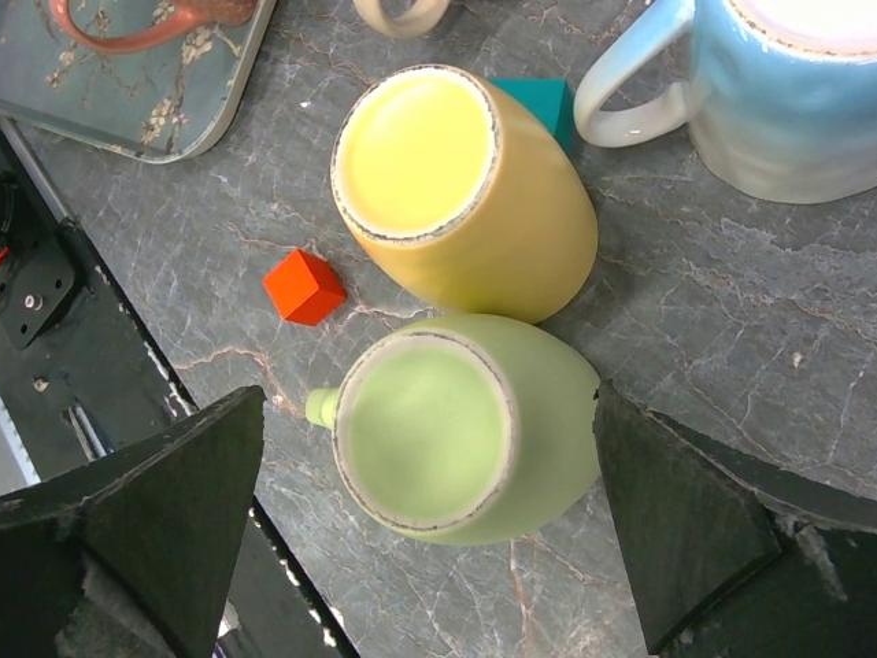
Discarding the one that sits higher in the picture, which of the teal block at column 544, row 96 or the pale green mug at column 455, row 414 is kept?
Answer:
the pale green mug
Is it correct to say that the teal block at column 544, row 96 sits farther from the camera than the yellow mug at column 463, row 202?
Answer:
yes
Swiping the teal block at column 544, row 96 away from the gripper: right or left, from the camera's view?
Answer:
right
